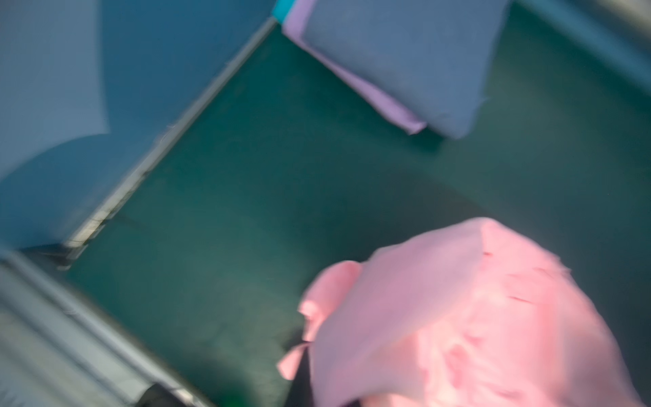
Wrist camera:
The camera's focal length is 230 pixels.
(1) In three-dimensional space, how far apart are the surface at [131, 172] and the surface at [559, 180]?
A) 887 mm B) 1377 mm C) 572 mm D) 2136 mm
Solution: C)
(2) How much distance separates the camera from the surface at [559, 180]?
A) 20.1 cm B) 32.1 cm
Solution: B)
